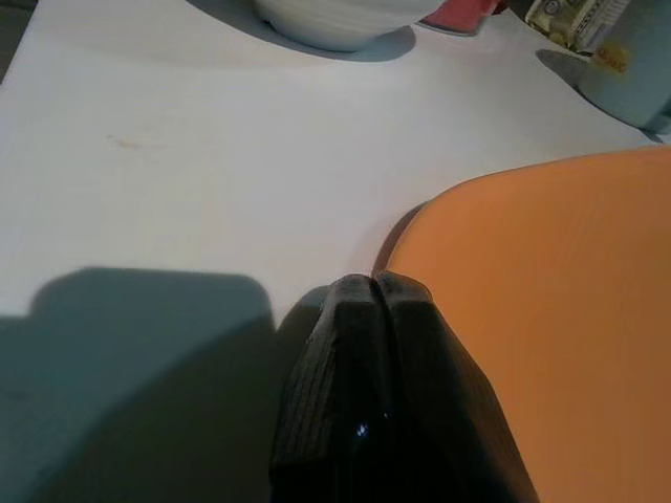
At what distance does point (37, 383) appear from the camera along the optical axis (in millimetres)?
88

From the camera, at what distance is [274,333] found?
11.0 centimetres

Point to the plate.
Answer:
[544, 313]

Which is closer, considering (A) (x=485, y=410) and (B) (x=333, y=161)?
(A) (x=485, y=410)

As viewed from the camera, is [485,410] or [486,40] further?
[486,40]

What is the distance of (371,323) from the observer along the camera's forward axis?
0.07m

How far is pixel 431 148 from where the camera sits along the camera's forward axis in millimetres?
198

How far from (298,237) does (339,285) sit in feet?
0.14

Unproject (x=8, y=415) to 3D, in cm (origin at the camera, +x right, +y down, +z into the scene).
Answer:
(-6.5, 3.2, 8.3)

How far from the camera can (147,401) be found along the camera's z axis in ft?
0.30

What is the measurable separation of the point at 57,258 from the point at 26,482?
0.05m

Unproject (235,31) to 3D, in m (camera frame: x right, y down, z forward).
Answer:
(-0.058, -0.122, 0.233)

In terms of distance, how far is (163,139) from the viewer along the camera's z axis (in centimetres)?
15.1

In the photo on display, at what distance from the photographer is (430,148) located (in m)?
0.20

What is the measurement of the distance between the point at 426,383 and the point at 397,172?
12.6 cm

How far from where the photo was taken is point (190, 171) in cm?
14.4

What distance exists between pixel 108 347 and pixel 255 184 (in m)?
0.07

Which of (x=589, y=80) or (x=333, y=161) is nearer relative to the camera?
(x=333, y=161)
